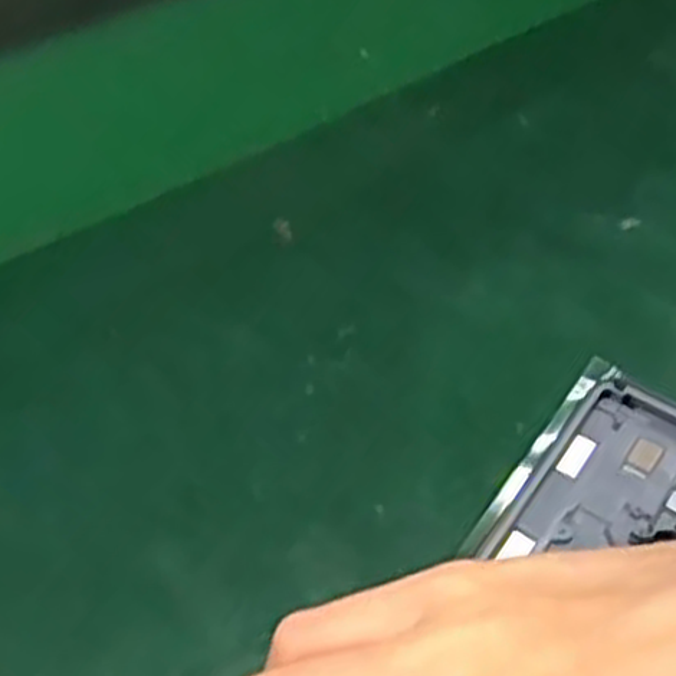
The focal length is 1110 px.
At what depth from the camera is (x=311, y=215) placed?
391mm

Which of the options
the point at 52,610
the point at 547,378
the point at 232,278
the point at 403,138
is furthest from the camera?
the point at 403,138

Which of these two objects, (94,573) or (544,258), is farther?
(544,258)

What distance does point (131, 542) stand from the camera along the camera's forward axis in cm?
30.7

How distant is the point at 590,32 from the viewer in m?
0.473

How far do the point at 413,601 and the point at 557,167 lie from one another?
228 mm

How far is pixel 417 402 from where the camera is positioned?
33.7cm

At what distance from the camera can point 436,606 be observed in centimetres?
21.6

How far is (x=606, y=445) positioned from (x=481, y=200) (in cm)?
12.8

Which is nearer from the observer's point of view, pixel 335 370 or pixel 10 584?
pixel 10 584

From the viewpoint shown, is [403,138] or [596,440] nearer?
[596,440]

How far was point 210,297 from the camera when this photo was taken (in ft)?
1.206

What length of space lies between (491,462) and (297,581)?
67 mm

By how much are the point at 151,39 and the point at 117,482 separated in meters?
0.253

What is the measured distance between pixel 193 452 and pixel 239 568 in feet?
0.135

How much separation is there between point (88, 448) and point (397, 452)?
8.7 centimetres

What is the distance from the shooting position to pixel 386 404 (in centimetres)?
33.7

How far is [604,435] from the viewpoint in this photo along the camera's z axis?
0.299m

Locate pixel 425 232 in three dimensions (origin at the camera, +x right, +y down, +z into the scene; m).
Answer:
(0.031, -0.037, 0.386)

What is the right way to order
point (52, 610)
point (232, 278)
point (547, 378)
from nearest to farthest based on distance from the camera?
point (52, 610) → point (547, 378) → point (232, 278)

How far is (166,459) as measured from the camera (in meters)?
0.324

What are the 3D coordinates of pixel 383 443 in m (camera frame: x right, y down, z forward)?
(0.014, 0.031, 0.327)

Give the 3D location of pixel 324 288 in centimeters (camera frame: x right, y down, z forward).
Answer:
(-0.4, -1.6, 37.0)
